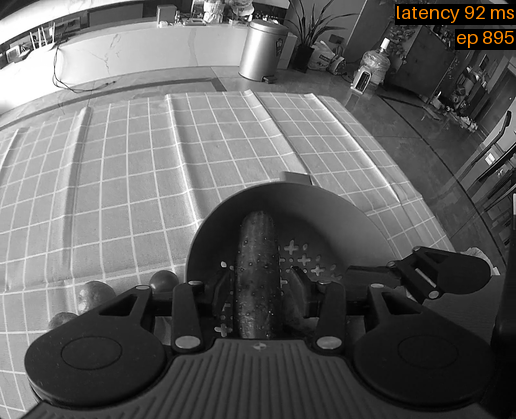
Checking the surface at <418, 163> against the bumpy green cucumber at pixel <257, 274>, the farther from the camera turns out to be the surface at <418, 163>.
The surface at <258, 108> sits 43.2cm from the camera.
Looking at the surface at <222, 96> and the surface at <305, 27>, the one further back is the surface at <305, 27>.
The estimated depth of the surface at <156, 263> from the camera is 23.0cm.
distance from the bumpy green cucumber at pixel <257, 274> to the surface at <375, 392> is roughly 12.0cm
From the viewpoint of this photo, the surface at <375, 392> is 4.0cm away.
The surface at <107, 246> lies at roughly 22.4cm from the camera.
